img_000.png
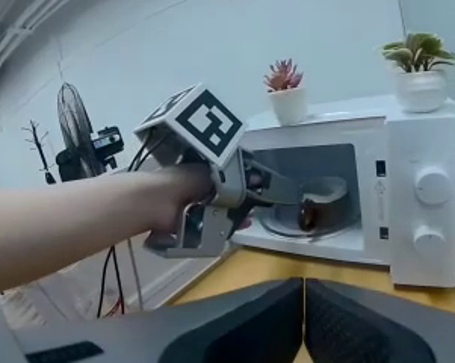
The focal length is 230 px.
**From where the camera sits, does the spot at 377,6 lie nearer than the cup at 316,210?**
No.

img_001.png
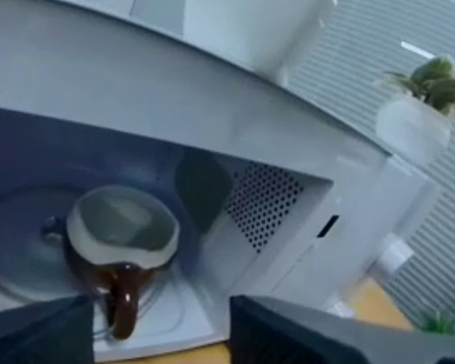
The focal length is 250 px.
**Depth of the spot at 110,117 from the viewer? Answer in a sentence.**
The range from the camera to the spot at 110,117 is 67 mm.

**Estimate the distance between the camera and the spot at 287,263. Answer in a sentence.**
From the viewpoint of this photo, the spot at 287,263 is 191 mm away.

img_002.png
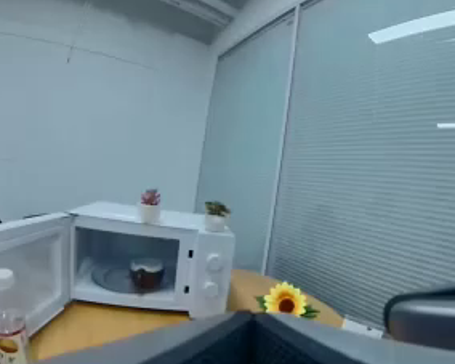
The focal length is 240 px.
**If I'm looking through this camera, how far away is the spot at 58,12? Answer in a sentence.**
The distance from the camera to the spot at 58,12 is 1819 mm.

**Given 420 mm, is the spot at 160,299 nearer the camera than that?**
No.

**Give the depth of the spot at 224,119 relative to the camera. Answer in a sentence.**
Relative to the camera, the spot at 224,119 sits at a depth of 2136 mm.

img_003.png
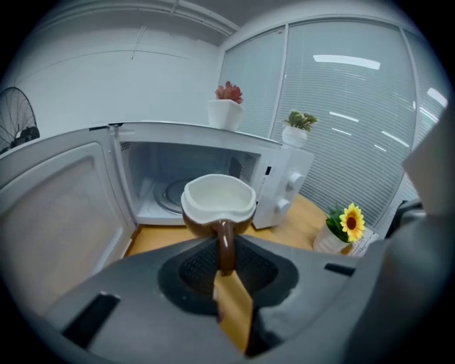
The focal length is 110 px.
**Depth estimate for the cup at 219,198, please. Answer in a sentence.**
From the viewpoint of this photo, the cup at 219,198 is 156 mm away.

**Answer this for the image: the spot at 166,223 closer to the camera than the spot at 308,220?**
Yes.

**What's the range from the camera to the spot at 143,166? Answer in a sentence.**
From the viewpoint of this photo, the spot at 143,166 is 281 mm away.

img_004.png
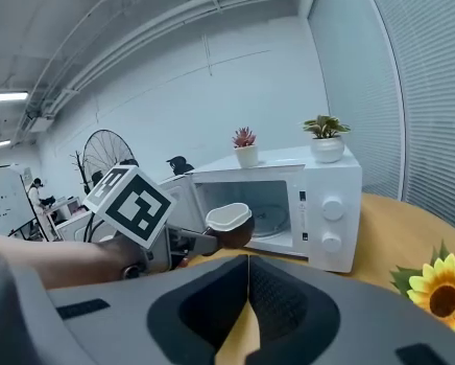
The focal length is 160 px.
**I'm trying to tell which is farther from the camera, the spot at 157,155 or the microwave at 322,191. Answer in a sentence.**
Between the microwave at 322,191 and the spot at 157,155, the one that lies farther from the camera is the spot at 157,155.

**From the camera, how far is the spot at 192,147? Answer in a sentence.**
The range from the camera to the spot at 192,147 is 2277 mm.

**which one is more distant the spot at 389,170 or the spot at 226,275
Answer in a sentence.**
As for the spot at 389,170 and the spot at 226,275, the farther away is the spot at 389,170.

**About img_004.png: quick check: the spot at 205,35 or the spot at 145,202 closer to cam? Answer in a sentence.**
Of the spot at 145,202 and the spot at 205,35, the one nearer the lens is the spot at 145,202.

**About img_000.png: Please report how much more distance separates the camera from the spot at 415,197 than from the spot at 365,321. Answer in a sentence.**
The camera's distance to the spot at 415,197 is greater than its distance to the spot at 365,321 by 130 mm.

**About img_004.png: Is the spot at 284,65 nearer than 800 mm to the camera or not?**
No.

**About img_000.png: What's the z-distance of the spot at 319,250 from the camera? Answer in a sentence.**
From the look of it, the spot at 319,250 is 362 mm from the camera.

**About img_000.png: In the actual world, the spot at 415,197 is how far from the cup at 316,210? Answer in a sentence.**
From the spot at 415,197 to the cup at 316,210 it is 181 mm.

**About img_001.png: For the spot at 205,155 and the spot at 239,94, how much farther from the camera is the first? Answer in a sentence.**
The extra depth of the spot at 205,155 over the spot at 239,94 is 191 mm.

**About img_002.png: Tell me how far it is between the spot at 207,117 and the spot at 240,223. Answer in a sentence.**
The real-world distance between the spot at 207,117 and the spot at 240,223 is approximately 1305 mm.

